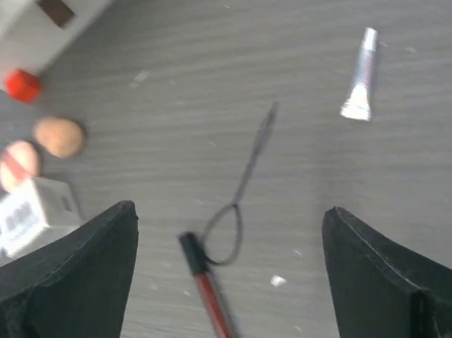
Relative to the gripper, how far over to the left or right is the dark red gloss tube at (211, 294)? (Unit: cm) Answer in JSON. Positive means right. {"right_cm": -1.7}
Quick one: depth of the dark red gloss tube at (211, 294)? (Unit: cm) Answer in JSON. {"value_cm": 35.2}
